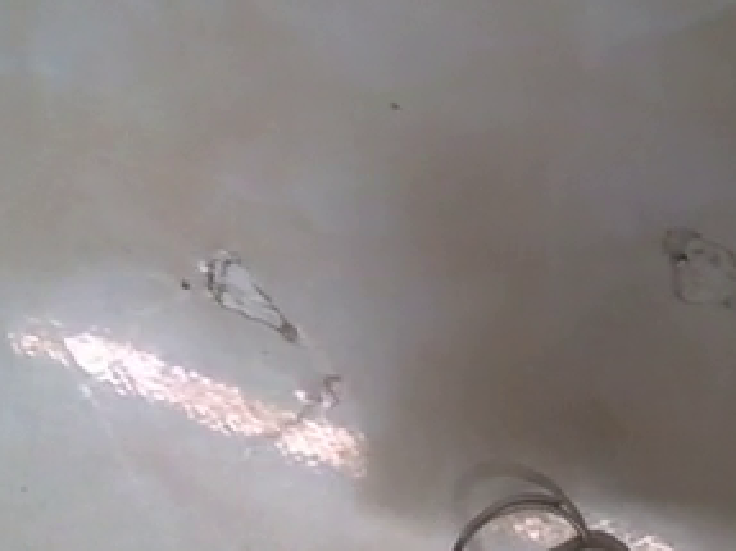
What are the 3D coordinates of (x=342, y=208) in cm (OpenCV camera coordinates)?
(-0.3, -0.7, 11.2)

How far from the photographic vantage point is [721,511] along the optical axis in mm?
109

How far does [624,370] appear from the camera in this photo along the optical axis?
10.8 centimetres

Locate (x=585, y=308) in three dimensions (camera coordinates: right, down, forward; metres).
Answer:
(0.024, 0.004, 0.108)

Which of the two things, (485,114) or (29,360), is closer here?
(485,114)

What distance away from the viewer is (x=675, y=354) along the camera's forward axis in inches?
4.19

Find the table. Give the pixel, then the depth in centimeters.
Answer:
(239, 293), 11.8 centimeters

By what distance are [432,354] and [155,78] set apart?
4.3 cm

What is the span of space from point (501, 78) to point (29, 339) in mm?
65

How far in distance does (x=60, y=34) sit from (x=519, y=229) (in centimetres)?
5.4

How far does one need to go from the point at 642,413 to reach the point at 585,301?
0.57 inches

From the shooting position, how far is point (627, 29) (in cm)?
10.0

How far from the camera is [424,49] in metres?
0.106

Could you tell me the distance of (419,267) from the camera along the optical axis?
0.111 metres

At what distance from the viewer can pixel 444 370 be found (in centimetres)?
11.4

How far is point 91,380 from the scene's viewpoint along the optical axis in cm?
12.5
